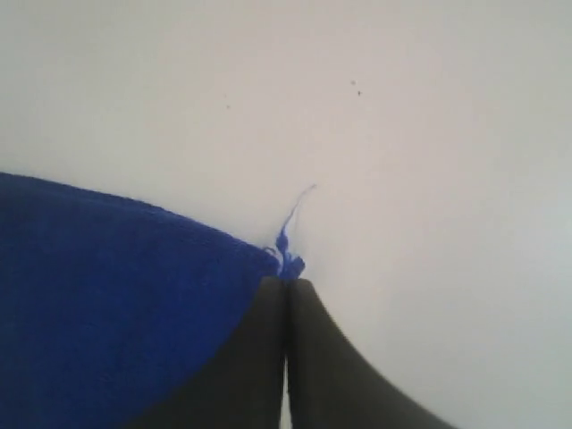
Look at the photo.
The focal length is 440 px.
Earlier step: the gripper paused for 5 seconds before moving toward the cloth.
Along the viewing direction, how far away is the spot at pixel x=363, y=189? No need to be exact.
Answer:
7 inches
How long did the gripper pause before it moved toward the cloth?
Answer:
It paused for 5 seconds.
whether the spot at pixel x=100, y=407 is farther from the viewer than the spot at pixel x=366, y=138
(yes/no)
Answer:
no
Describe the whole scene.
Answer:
A dark blue cloth lies on a pale, plain surface at the lower left, with a loose wisp of material at its corner. Dark gripper fingers reach in from the bottom edge toward that corner. A few tiny dark specks are visible on the pale surface.
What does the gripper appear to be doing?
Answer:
It seems to be grasping or reaching for the corner of a piece of blue cloth.
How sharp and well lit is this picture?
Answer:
The picture is somewhat soft and grainy, with a brighter area toward the right side.
